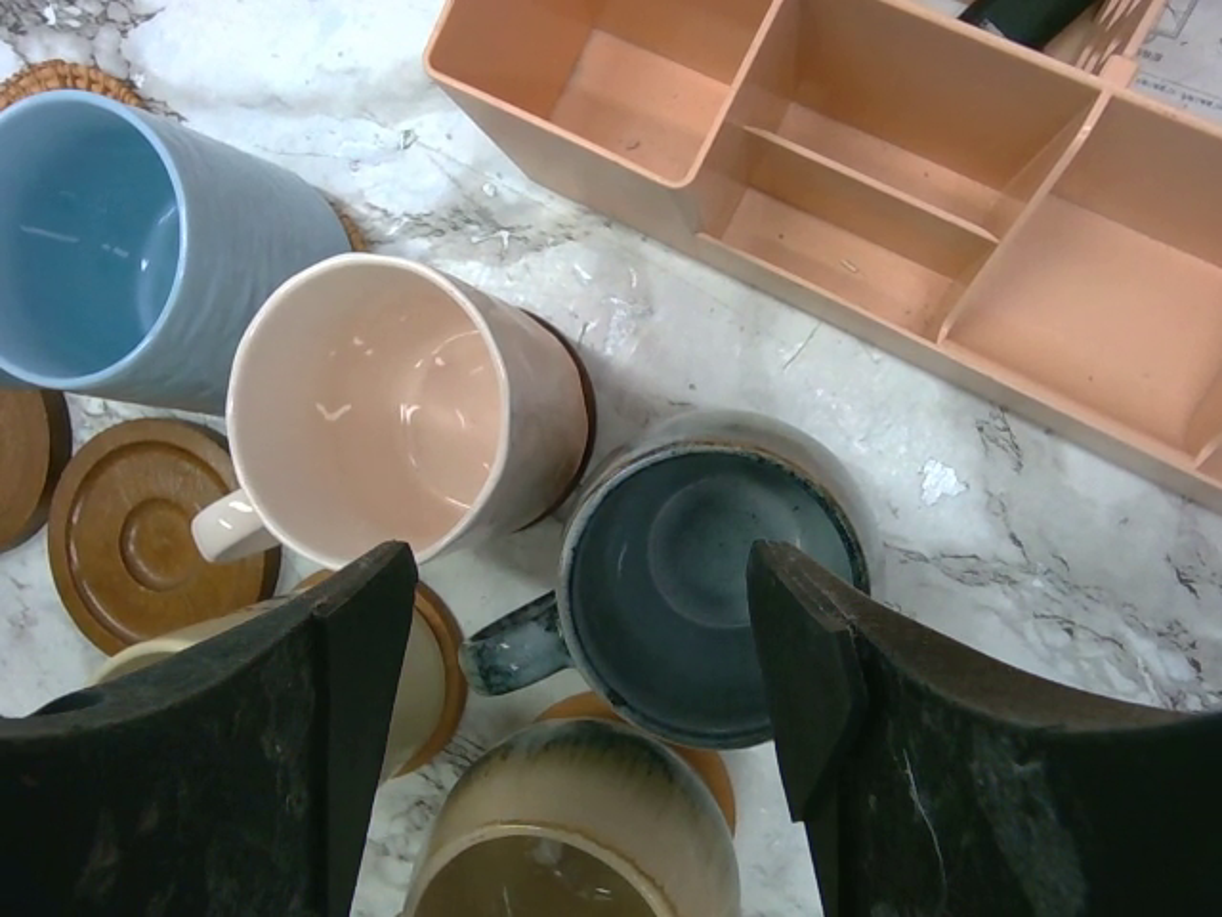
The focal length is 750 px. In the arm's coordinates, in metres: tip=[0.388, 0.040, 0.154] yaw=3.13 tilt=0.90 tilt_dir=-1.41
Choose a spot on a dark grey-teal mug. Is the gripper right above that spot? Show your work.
Dark grey-teal mug: pixel (646, 612)
Where the gripper would land: (656, 515)
Gap right in the picture ≈ -0.001 m
Gap up in the picture ≈ -0.029 m
Picture right, in the arm's axes = (cos(yaw), sin(yaw)) = (cos(3.13), sin(3.13)) = (-1.000, 0.012)
Picture up, in the arm's axes = (-sin(yaw), cos(yaw)) = (-0.012, -1.000)
Move = gap right · picture right + gap up · picture up = -0.001 · (-1.000, 0.012) + (-0.029) · (-0.012, -1.000) = (0.001, 0.029) m
Goal = tip + move = (0.388, 0.040) + (0.001, 0.029) = (0.389, 0.069) m
Distance to move = √(0.001² + 0.029²) = 0.029 m
Lined up (within 0.02 m)? 0.029 ≥ 0.02, so no
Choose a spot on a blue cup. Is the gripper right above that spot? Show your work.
Blue cup: pixel (149, 237)
Where the gripper would land: (656, 515)
Gap right in the picture ≈ -0.208 m
Gap up in the picture ≈ 0.111 m
Picture right, in the arm's axes = (cos(yaw), sin(yaw)) = (cos(3.13), sin(3.13)) = (-1.000, 0.012)
Picture up, in the arm's axes = (-sin(yaw), cos(yaw)) = (-0.012, -1.000)
Move = gap right · picture right + gap up · picture up = -0.208 · (-1.000, 0.012) + 0.111 · (-0.012, -1.000) = (0.207, -0.113) m
Goal = tip + move = (0.388, 0.040) + (0.207, -0.113) = (0.595, -0.073) m
Distance to move = √(0.207² + (-0.113)²) = 0.236 m
Lined up (within 0.02 m)? 0.236 ≥ 0.02, so no
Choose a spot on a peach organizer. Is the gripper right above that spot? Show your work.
Peach organizer: pixel (969, 199)
Where the gripper would land: (656, 515)
Gap right in the picture ≈ 0.105 m
Gap up in the picture ≈ 0.105 m
Picture right, in the arm's axes = (cos(yaw), sin(yaw)) = (cos(3.13), sin(3.13)) = (-1.000, 0.012)
Picture up, in the arm's axes = (-sin(yaw), cos(yaw)) = (-0.012, -1.000)
Move = gap right · picture right + gap up · picture up = 0.105 · (-1.000, 0.012) + 0.105 · (-0.012, -1.000) = (-0.106, -0.104) m
Goal = tip + move = (0.388, 0.040) + (-0.106, -0.104) = (0.282, -0.064) m
Distance to move = √((-0.106)² + (-0.104)²) = 0.148 m
Lined up (within 0.02 m)? 0.148 ≥ 0.02, so no
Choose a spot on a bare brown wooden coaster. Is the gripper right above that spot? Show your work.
Bare brown wooden coaster: pixel (134, 581)
Where the gripper would land: (656, 515)
Gap right in the picture ≈ -0.232 m
Gap up in the picture ≈ -0.033 m
Picture right, in the arm's axes = (cos(yaw), sin(yaw)) = (cos(3.13), sin(3.13)) = (-1.000, 0.012)
Picture up, in the arm's axes = (-sin(yaw), cos(yaw)) = (-0.012, -1.000)
Move = gap right · picture right + gap up · picture up = -0.232 · (-1.000, 0.012) + (-0.033) · (-0.012, -1.000) = (0.232, 0.030) m
Goal = tip + move = (0.388, 0.040) + (0.232, 0.030) = (0.620, 0.070) m
Distance to move = √(0.232² + 0.030²) = 0.234 m
Lined up (within 0.02 m)? 0.234 ≥ 0.02, so no
